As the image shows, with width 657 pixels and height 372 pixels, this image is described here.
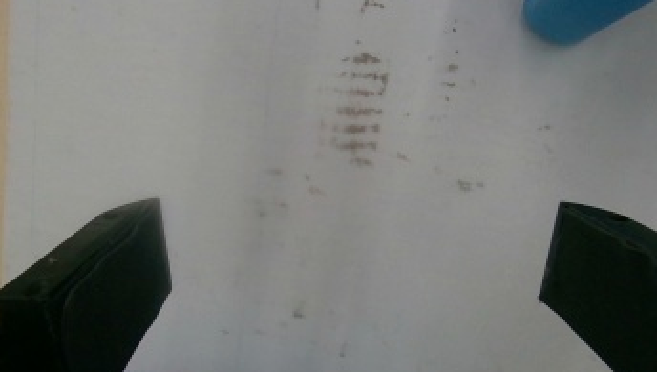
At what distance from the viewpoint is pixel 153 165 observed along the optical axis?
0.296 metres

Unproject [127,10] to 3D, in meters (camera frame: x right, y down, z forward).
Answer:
(-0.141, -0.123, 0.288)

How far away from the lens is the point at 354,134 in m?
0.276

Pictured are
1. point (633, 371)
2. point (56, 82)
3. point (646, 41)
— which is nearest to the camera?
point (633, 371)

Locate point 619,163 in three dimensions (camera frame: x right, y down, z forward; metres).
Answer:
(0.177, -0.014, 0.258)

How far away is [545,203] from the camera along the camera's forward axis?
26.6cm

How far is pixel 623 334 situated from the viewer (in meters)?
0.067

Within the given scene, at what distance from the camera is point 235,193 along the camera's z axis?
0.290m

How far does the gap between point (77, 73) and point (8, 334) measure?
295 millimetres

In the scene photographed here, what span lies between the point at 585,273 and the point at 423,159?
200mm

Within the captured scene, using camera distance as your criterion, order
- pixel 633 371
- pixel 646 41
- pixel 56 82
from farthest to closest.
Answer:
1. pixel 56 82
2. pixel 646 41
3. pixel 633 371

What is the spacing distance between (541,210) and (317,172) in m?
0.145

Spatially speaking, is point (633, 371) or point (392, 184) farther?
point (392, 184)

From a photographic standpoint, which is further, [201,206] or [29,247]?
[29,247]

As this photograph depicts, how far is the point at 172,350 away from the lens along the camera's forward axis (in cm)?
30.7

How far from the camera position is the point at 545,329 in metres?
0.272

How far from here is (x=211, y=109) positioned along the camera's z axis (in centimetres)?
28.6

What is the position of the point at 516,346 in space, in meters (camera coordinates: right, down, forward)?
(0.125, 0.107, 0.276)

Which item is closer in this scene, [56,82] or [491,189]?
[491,189]

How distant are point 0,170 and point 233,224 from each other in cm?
21.1

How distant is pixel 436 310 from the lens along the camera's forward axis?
280 mm

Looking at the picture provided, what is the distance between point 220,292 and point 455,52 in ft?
0.750

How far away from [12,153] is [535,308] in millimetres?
395
